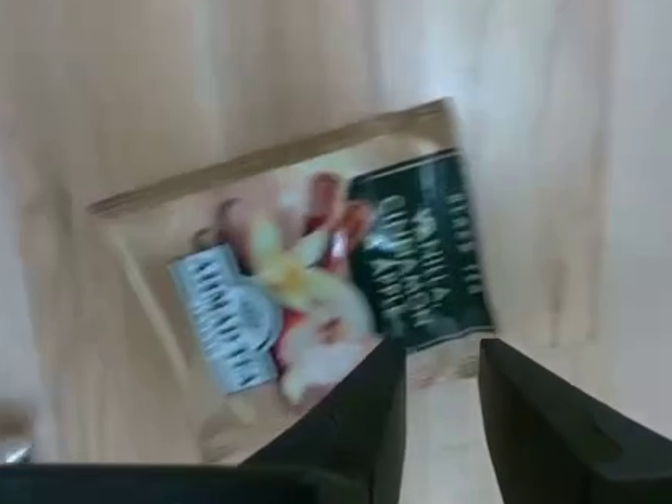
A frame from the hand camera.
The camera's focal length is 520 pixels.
Relative to the camera, the point at (68, 317) sits at a depth of 118 mm.
The camera is separated from the point at (626, 34) by 112 mm.
Seen from the camera, the point at (421, 408) lies at a depth of 128 mm.
Of the point at (369, 382) and the point at (417, 305), nearest the camera position is the point at (369, 382).
Seen from the camera, the point at (417, 195) lies at a depth of 115 mm.
The z-distance from the camera to the point at (374, 288) is 117 mm.
